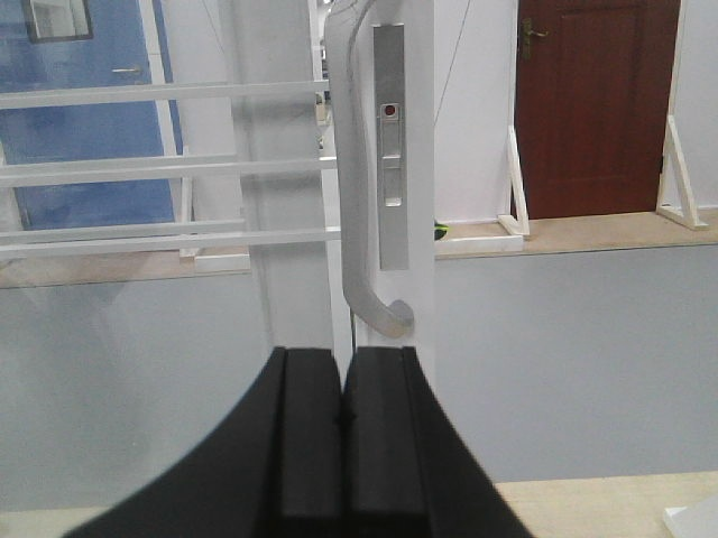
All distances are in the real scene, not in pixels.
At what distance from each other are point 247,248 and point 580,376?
151.0cm

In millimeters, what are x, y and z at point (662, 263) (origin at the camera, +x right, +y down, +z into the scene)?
(1438, 75, 2558)

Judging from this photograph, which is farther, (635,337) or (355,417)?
(635,337)

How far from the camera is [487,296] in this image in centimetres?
231.9

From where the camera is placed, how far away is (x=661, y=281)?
238.1 centimetres

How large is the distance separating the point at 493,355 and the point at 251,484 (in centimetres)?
188.5

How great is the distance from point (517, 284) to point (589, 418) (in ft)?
3.166

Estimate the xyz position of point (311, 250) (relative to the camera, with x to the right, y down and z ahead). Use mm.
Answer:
(-34, 3, 514)

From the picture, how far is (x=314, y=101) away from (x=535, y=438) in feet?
4.125

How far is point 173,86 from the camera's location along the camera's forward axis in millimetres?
486

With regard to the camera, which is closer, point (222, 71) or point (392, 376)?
point (392, 376)

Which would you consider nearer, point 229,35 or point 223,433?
point 223,433

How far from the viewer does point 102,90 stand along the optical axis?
1.574ft

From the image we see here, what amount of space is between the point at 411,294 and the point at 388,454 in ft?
1.479

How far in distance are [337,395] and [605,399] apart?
1.728 m

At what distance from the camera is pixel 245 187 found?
19.87 inches

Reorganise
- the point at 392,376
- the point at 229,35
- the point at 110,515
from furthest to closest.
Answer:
the point at 229,35 → the point at 392,376 → the point at 110,515

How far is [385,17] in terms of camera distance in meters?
0.447

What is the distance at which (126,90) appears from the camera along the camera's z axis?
0.482 m

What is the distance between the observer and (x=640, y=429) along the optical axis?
1.470m

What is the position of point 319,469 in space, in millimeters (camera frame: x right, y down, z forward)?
(-4, 31, 79)

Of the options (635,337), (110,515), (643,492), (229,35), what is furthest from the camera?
(635,337)

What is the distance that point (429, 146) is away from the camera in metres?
0.485
